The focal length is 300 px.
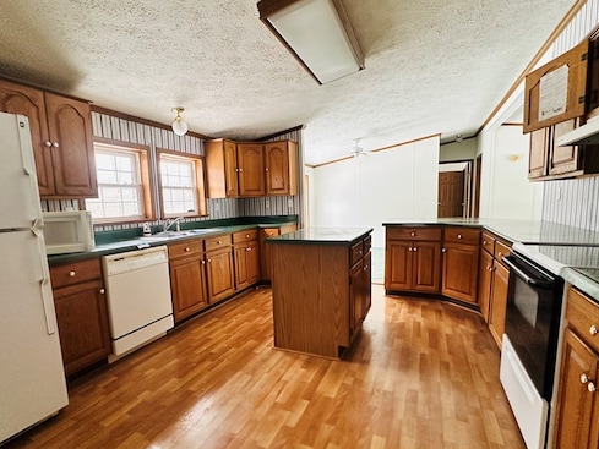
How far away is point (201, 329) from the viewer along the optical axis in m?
2.79

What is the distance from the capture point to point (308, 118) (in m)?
4.09

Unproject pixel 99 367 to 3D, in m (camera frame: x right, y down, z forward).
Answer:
(-1.54, 1.10, 2.06)

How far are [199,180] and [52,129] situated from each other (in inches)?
82.0

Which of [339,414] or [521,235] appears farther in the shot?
[521,235]

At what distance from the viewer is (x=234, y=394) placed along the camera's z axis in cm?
179

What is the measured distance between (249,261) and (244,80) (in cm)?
228

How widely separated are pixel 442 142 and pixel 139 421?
302 inches

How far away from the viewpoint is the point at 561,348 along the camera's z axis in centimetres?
123

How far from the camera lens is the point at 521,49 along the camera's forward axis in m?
2.93

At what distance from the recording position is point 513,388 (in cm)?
161

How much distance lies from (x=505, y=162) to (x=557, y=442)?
5.09m

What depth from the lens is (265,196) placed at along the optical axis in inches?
183

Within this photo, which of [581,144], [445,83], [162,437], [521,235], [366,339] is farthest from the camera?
[445,83]

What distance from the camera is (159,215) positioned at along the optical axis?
11.0ft

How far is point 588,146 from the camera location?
1836 mm

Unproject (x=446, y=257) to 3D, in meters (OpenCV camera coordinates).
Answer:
(1.59, 0.39, 3.41)

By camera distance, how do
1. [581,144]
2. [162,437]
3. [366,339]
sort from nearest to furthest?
1. [162,437]
2. [581,144]
3. [366,339]

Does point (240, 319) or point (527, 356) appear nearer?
point (527, 356)

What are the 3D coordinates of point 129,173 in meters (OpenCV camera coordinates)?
(-1.89, -0.55, 3.13)

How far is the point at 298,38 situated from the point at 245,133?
2.55m

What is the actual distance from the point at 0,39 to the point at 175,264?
1912mm
